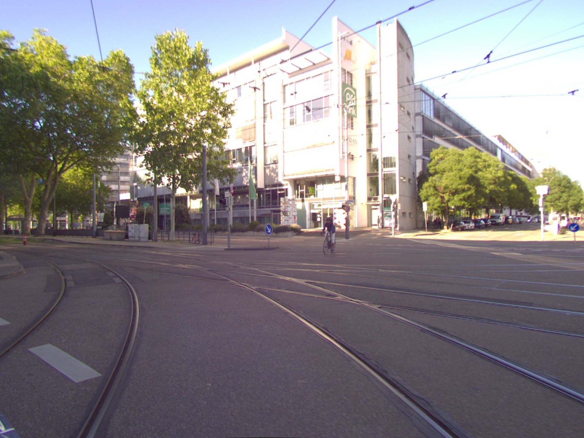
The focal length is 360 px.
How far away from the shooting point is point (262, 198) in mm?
55359

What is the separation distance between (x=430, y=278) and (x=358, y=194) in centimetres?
3736

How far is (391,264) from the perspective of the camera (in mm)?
15533

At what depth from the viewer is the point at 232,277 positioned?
11.6 m

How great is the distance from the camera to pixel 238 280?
1087 cm

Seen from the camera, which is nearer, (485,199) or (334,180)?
(334,180)

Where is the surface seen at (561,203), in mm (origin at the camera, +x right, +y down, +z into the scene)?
(29374, -1635, 42124)

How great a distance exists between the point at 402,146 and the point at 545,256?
29342 millimetres

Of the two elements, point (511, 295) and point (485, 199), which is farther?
point (485, 199)

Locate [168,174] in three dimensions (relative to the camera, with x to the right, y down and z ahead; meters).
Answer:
(-8.03, -2.81, 23.07)

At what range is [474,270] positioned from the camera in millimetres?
13026

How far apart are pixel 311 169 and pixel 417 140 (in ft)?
63.3

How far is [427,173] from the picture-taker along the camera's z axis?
5231cm

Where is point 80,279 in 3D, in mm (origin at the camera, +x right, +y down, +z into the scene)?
(-6843, 1889, 11328)

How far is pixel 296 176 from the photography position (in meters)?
48.2

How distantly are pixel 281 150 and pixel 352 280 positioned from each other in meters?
40.3

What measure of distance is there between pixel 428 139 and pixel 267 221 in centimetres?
2784

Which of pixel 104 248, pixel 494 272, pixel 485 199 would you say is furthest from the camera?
pixel 485 199

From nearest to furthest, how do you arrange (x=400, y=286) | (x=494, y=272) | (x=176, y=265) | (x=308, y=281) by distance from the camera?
(x=400, y=286) → (x=308, y=281) → (x=494, y=272) → (x=176, y=265)

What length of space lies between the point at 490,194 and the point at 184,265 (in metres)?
42.9

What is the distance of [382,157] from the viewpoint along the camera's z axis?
160ft

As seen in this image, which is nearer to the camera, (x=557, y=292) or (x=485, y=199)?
(x=557, y=292)

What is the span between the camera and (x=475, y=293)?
8664mm
